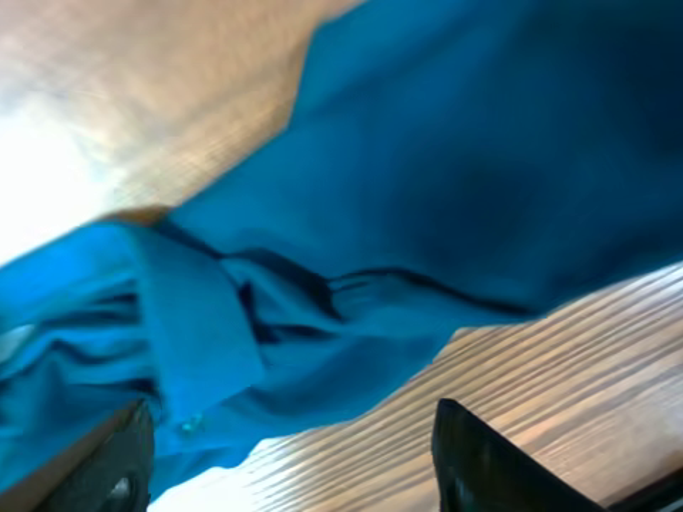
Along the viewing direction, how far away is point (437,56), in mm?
253 millimeters

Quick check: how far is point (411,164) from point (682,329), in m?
0.239 meters

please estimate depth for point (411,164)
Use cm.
26.6 centimeters

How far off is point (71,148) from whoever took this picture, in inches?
9.3 inches

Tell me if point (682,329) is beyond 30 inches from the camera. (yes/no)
no

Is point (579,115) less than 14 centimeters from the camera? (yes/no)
no

